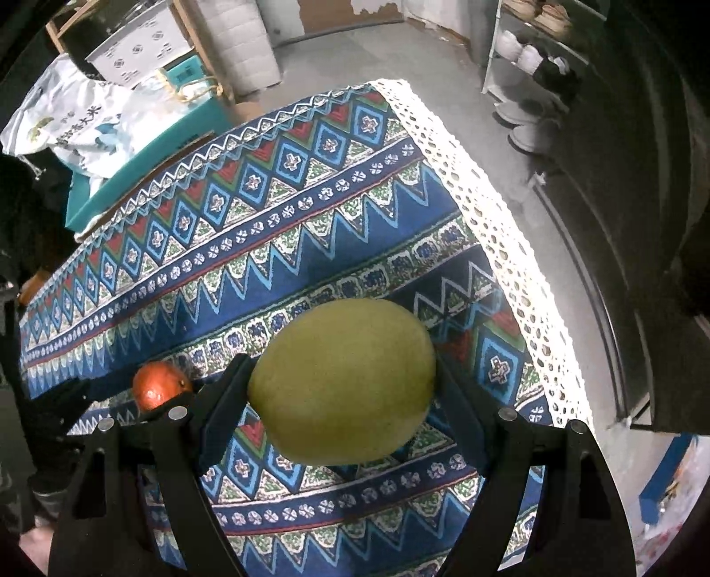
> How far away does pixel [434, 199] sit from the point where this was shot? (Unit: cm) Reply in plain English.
Around 16.4 cm.
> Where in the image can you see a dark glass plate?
I don't see a dark glass plate.
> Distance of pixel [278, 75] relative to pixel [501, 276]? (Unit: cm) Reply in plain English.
Best guess: 108.2 cm.
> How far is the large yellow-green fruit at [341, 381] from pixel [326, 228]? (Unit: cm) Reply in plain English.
That's roughly 12.6 cm.
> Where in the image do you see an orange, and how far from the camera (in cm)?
[155, 386], 13.9 cm
